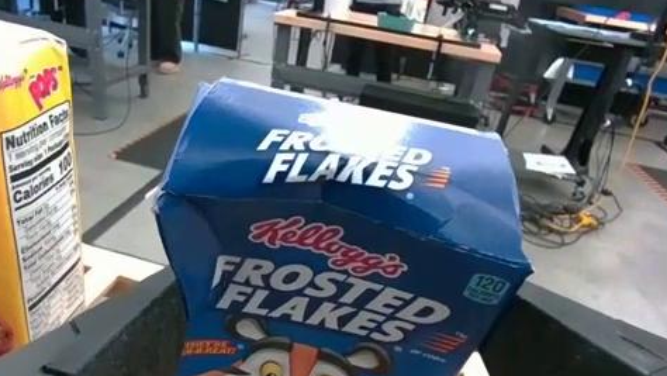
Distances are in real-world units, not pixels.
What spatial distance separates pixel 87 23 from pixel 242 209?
323.1 centimetres

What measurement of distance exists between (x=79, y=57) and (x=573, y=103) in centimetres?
397.6

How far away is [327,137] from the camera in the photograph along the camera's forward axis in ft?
0.28

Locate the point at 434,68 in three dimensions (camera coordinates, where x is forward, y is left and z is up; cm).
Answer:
(252.2, -53.1, 63.6)

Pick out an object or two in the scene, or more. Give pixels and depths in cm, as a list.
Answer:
- blue cereal box (332, 310): 9.0 cm

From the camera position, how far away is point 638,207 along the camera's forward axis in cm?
295.1

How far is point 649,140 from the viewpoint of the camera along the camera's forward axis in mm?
4312

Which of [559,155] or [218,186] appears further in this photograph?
[559,155]

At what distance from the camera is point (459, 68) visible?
2.60 meters

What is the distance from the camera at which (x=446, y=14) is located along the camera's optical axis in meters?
2.81

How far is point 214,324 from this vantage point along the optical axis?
0.09 metres

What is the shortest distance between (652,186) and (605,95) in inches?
35.87

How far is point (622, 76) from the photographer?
2829 mm

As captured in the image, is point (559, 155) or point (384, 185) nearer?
point (384, 185)

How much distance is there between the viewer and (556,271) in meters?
2.16

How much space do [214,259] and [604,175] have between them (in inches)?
134.54

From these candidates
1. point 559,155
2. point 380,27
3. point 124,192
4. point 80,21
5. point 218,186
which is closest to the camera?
point 218,186

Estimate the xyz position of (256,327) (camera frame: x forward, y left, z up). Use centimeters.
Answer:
(9.4, 1.6, -2.9)
